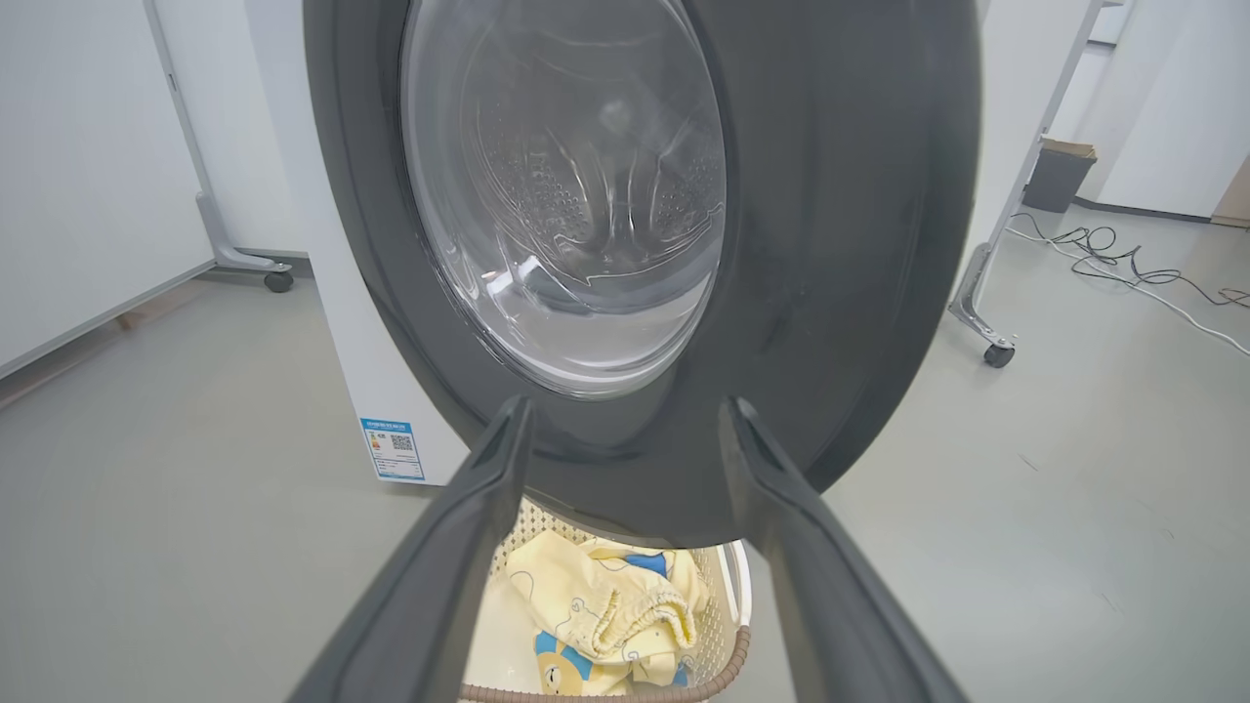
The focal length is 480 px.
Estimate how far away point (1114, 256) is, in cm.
178.5
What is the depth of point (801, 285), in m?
0.178
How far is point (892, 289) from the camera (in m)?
0.167
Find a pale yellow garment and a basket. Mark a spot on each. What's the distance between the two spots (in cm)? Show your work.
Pale yellow garment: pixel (618, 611), depth ≈ 43.2 cm
Basket: pixel (723, 623), depth ≈ 42.1 cm
Gap across the image ≈ 9.2 cm
Depth gap = 43.2 - 42.1 = 1.1 cm
Distance = √(gap across the image² + depth gap²) = √(9.2² + 1.1²) = 9.3 cm
